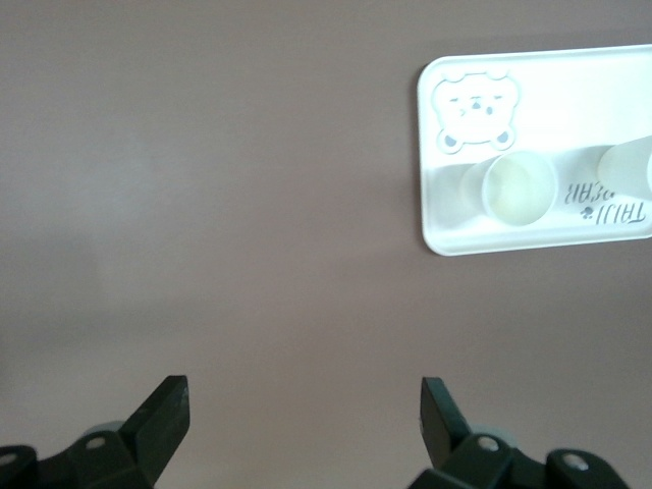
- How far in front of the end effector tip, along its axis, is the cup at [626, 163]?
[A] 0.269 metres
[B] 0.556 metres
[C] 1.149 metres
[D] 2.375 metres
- [A]
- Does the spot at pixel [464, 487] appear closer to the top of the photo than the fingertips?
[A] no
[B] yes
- [A]
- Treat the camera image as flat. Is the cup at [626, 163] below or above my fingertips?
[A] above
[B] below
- [A]
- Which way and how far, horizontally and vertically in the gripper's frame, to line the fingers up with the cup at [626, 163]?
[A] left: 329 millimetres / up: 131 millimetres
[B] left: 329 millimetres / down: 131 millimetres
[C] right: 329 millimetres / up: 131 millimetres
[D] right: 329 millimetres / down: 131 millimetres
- [C]
